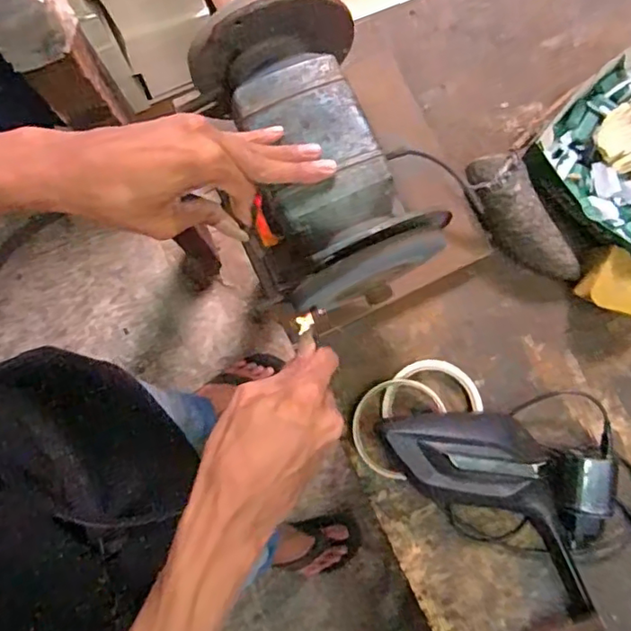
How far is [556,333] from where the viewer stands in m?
0.55

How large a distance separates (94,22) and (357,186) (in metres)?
0.88

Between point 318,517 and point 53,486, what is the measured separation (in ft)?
3.12

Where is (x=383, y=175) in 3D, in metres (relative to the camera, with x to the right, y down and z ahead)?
(0.049, -0.100, 0.402)

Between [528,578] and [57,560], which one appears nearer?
[57,560]

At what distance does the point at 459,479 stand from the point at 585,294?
0.668 feet

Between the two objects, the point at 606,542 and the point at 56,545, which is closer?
the point at 56,545

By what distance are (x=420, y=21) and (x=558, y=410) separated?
421 mm

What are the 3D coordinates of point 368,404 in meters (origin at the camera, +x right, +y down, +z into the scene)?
(0.050, 0.082, 0.545)

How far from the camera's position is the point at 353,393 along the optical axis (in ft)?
1.77

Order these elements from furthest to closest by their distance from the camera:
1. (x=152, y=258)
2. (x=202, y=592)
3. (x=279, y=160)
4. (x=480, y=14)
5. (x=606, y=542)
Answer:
(x=152, y=258) > (x=480, y=14) > (x=606, y=542) > (x=279, y=160) > (x=202, y=592)

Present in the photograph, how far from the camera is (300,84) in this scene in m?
0.41

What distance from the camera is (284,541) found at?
1.29 meters

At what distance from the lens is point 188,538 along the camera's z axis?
338 mm

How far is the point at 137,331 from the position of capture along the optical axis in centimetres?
137.8

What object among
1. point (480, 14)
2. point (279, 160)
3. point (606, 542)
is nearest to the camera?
point (279, 160)

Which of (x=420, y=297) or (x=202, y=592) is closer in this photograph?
(x=202, y=592)

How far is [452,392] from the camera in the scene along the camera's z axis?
53.6cm

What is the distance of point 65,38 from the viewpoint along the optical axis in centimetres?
49.7

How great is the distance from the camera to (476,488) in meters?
0.49

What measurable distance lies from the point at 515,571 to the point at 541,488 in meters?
0.08

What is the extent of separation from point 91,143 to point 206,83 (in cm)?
14.8

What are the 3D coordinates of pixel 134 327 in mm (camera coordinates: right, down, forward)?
(-418, 23, 1381)
